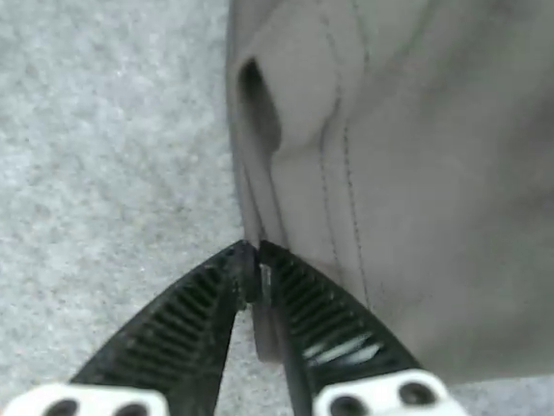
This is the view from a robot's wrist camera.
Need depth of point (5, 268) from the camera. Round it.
Approximately 5 inches
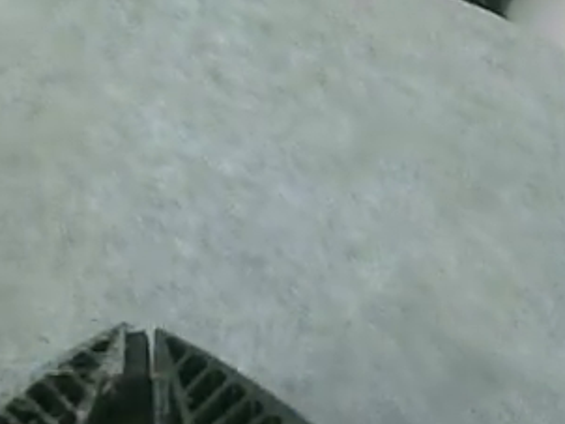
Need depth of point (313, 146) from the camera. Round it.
Approximately 14 inches
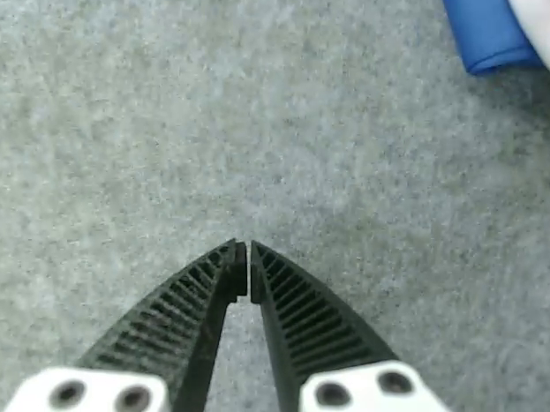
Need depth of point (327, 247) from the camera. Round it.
Approximately 5 inches
